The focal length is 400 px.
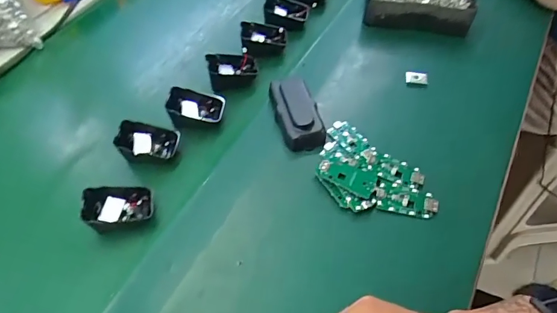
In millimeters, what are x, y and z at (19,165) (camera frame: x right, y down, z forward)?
(-426, 15, 665)

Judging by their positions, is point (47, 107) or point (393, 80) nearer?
point (393, 80)

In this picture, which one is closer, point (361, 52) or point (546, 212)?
point (361, 52)

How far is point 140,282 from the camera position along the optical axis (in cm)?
38.9

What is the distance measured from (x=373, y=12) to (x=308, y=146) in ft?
0.857

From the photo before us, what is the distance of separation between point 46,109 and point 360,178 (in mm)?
532

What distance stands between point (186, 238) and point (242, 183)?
0.089 metres

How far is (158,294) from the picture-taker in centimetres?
38.3

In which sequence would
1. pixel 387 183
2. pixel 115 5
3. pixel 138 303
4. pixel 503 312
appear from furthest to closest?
1. pixel 115 5
2. pixel 387 183
3. pixel 138 303
4. pixel 503 312

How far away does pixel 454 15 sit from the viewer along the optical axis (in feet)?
2.042

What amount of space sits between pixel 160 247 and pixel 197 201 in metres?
0.068

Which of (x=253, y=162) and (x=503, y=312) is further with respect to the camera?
(x=253, y=162)

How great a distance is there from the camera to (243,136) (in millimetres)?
517

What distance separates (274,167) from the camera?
47.7cm

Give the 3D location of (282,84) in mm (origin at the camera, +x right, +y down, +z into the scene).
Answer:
(5, -91, 511)

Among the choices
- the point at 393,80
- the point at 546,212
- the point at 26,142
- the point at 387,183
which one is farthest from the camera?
the point at 546,212

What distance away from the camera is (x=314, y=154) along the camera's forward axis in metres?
0.484

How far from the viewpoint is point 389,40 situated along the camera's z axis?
614mm

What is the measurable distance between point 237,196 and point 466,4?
0.461m

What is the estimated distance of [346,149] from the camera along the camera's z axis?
1.590 ft

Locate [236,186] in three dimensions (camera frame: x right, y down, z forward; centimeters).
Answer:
(-4.9, 3.5, 46.9)

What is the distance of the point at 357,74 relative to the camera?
57.1cm

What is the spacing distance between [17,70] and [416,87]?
59.8 cm
